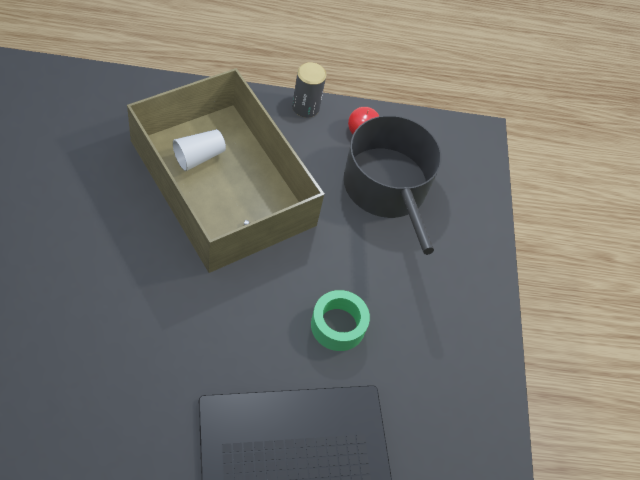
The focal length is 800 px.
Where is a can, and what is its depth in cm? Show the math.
Position in the image: (308, 89)
Opposite edges: (304, 116), (313, 63)
Apparent span = √((313 − 304)² + (116 − 63)²) = 54 px
True span ≈ 12.6 cm
Depth = focal length × true span / apparent span = 800 × 12.6 / 54 = 186.7 cm
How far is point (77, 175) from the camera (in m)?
1.724
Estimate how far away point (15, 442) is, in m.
1.412
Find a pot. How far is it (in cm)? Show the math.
Position in the image: (393, 164)
Opposite edges: (344, 179), (430, 186)
Apparent span = √((430 − 344)² + (186 − 179)²) = 86 px
True span ≈ 19.0 cm
Depth = focal length × true span / apparent span = 800 × 19.0 / 86 = 176.7 cm
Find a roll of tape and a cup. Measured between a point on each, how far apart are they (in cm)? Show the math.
Roll of tape: at (344, 304), depth ≈ 161.8 cm
Cup: at (198, 148), depth ≈ 172.4 cm
Difference in the image plane ≈ 45.0 cm
Depth difference = 172.4 − 161.8 = 10.6 cm
Distance = √(difference in the image plane² + depth difference²) = √(45.0² + 10.6²) = 46.2 cm
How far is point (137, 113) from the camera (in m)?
1.723
